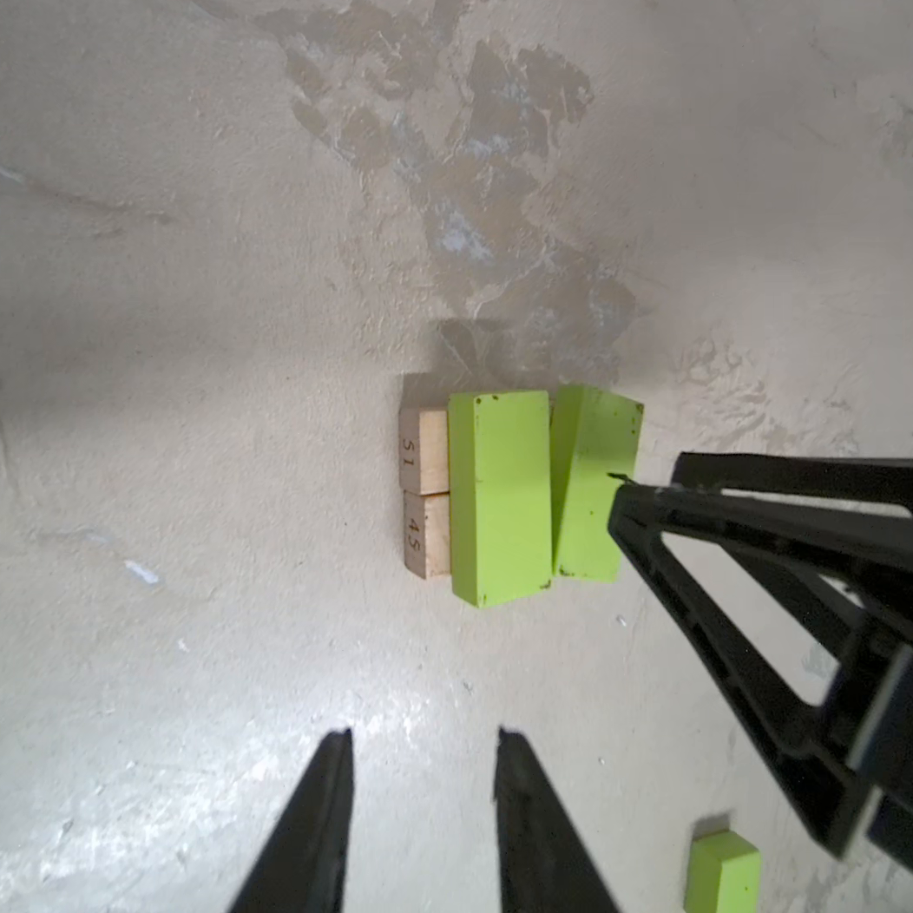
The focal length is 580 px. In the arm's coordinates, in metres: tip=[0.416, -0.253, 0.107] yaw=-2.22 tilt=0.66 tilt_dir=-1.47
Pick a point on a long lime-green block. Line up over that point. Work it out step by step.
Long lime-green block: pixel (502, 497)
Going straight down, the gripper lands at: (268, 555)
Offset right in the image ≈ 0.064 m
Offset up in the image ≈ 0.015 m
Image right, in the arm's axes = (cos(yaw), sin(yaw)) = (cos(-2.22), sin(-2.22)) = (-0.605, -0.797)
Image up, in the arm's axes = (-sin(yaw), cos(yaw)) = (0.797, -0.605)
Move = offset right × image right + offset up × image up = 0.064 × (-0.605, -0.797) + 0.015 × (0.797, -0.605) = (-0.027, -0.060) m
Target = tip + move = (0.416, -0.253) + (-0.027, -0.060) = (0.389, -0.313) m
Distance to move = √((-0.027)² + (-0.060)²) = 0.066 m
Lined up before the move (within 0.02 m)? 0.066 ≥ 0.02, so no
